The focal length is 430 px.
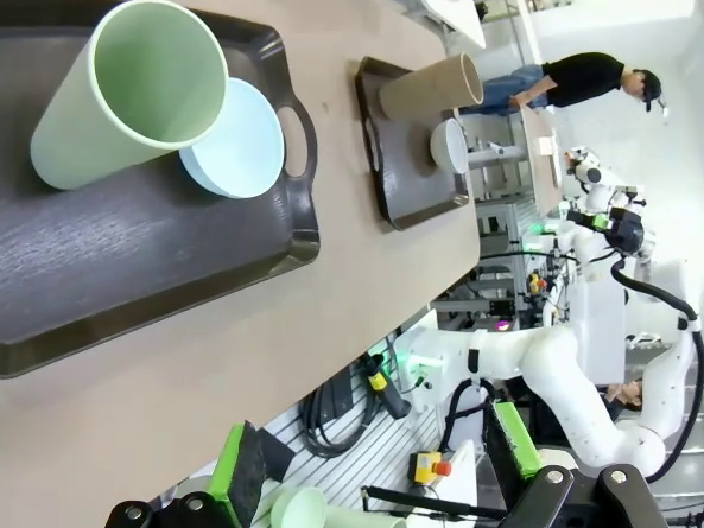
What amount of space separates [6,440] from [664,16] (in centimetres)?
488.5

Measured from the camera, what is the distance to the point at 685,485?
2.664 metres

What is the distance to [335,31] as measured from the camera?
595 mm

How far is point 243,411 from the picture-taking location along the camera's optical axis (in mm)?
429

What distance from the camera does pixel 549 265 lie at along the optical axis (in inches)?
100.29

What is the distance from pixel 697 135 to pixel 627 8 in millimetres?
1426

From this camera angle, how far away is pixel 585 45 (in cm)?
341.5

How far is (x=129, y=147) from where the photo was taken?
0.619ft

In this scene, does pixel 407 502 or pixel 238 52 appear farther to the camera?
pixel 407 502

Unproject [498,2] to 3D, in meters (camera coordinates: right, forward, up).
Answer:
(1.373, 3.389, 2.484)

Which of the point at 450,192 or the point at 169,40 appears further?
the point at 450,192

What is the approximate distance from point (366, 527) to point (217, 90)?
2.433ft

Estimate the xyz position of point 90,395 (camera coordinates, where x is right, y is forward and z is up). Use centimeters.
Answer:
(-21.0, 28.9, -10.3)

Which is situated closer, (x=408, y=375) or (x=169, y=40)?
(x=169, y=40)

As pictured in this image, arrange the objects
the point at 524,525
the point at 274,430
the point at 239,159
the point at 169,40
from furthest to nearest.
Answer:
1. the point at 274,430
2. the point at 239,159
3. the point at 169,40
4. the point at 524,525

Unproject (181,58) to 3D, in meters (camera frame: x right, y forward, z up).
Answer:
(-0.102, 0.224, 0.124)

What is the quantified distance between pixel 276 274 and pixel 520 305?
251.9 cm

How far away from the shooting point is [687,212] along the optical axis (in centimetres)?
346.2

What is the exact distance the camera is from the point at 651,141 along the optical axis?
137.34 inches

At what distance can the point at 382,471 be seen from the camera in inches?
37.15

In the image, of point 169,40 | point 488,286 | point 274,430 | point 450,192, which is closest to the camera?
point 169,40

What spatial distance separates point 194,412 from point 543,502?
36.5cm

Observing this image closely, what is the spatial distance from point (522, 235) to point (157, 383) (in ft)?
8.556
